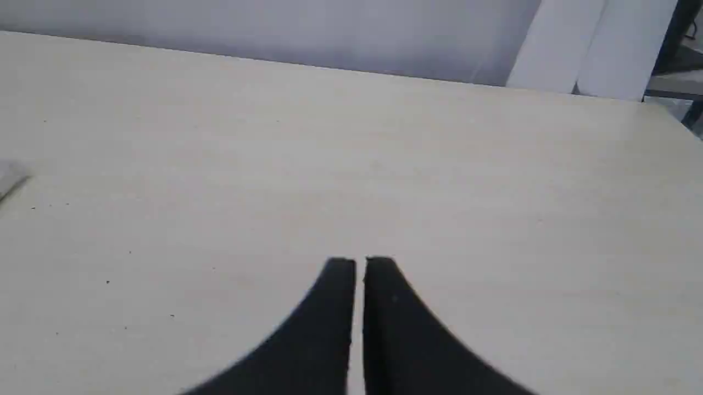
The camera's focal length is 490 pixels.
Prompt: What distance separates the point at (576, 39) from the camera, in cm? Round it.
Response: About 68 cm.

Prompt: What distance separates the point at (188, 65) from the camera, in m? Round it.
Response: Around 0.63 m.

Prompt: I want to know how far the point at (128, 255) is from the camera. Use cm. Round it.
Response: It's 34 cm away.

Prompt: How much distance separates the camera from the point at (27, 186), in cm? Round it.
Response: Roughly 39 cm from the viewpoint.

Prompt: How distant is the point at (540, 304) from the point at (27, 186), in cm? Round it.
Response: My estimate is 40 cm.

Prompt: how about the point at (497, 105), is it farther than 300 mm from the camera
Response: Yes.

